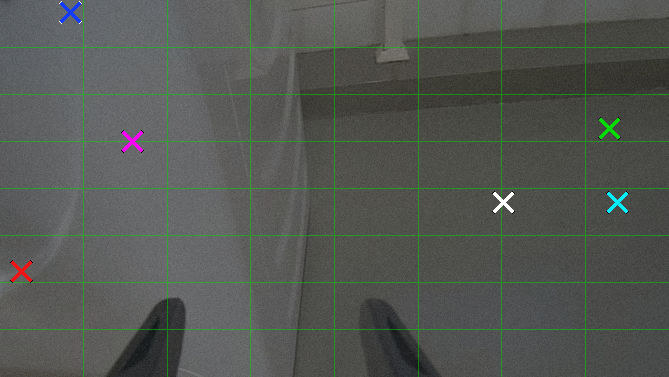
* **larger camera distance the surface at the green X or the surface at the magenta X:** the surface at the green X
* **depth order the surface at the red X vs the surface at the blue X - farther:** the surface at the red X
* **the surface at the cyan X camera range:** 71 cm
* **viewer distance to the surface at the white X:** 73 cm
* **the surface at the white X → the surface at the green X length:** 30 cm
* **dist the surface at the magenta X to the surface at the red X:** 18 cm
